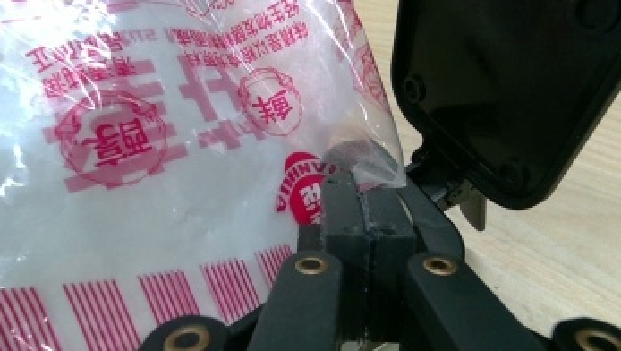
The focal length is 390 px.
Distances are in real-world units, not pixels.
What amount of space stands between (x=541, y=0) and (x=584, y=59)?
17 millimetres

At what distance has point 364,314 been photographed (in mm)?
79

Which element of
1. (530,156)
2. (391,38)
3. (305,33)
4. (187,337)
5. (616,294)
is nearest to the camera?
(187,337)

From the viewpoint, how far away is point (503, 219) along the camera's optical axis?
21.1cm

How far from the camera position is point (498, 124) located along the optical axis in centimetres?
11.2

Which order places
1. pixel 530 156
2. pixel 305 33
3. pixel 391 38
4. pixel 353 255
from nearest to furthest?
pixel 353 255
pixel 530 156
pixel 305 33
pixel 391 38

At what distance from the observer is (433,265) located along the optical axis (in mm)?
71

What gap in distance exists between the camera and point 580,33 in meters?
0.081

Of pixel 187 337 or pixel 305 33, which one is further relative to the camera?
pixel 305 33

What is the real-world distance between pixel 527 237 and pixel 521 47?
13.9 centimetres

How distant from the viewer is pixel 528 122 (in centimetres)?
10.1

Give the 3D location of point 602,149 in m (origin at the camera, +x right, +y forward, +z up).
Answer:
(0.169, 0.219, 0.015)

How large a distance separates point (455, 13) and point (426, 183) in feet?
0.193

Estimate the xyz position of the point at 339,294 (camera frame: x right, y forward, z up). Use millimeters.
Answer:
(5, 62, -19)

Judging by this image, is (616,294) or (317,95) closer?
(317,95)

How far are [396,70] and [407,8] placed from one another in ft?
0.078

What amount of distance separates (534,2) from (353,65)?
0.048 meters

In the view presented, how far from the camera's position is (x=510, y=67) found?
0.100 m

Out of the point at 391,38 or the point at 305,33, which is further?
the point at 391,38

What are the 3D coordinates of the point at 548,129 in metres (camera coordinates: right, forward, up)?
(0.060, 0.096, 0.012)

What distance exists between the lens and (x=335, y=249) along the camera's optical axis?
0.258 feet

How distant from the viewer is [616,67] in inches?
3.02

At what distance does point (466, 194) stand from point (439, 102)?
0.035 metres
